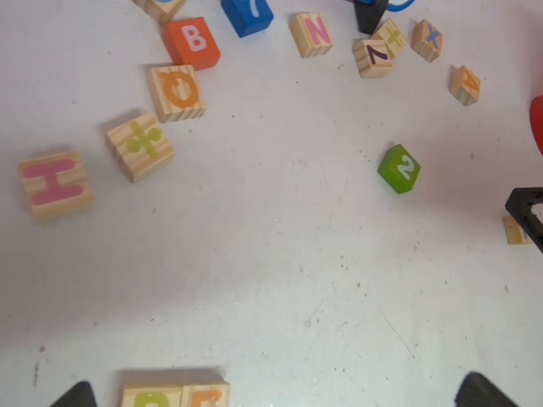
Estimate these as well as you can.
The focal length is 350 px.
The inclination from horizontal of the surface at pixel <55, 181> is 1 degree.
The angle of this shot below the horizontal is 59 degrees.
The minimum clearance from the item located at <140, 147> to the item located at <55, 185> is 2cm.
